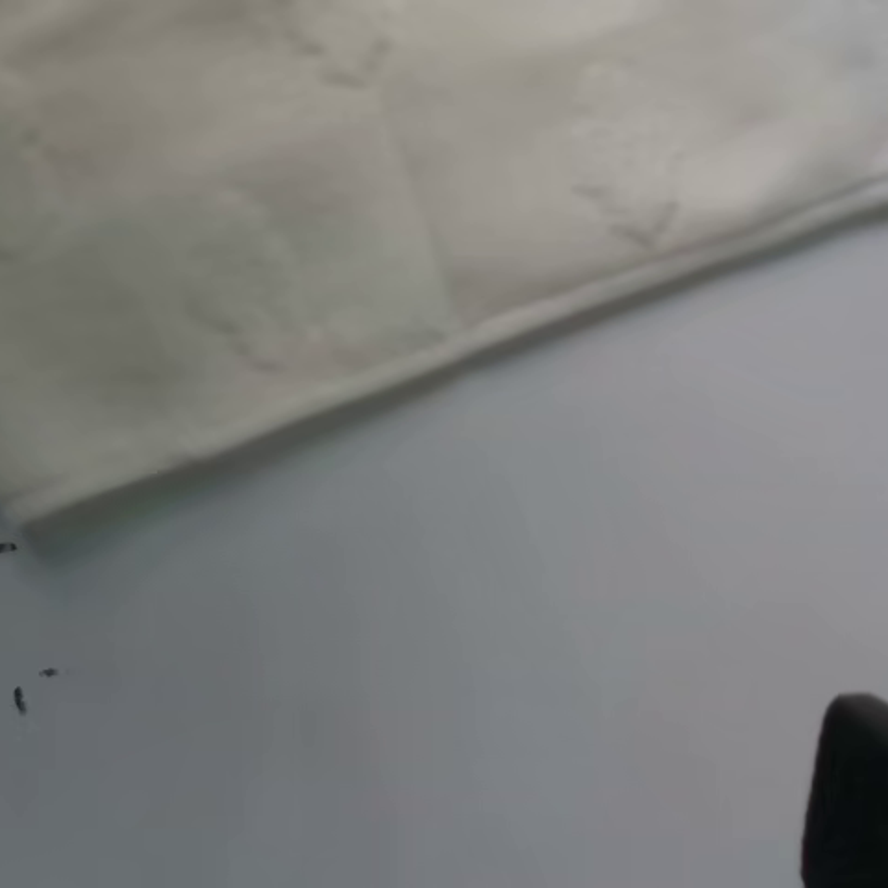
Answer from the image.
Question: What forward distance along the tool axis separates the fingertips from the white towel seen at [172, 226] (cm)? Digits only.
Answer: 14.0

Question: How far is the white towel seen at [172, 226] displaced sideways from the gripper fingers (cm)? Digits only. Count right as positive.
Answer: -3.8

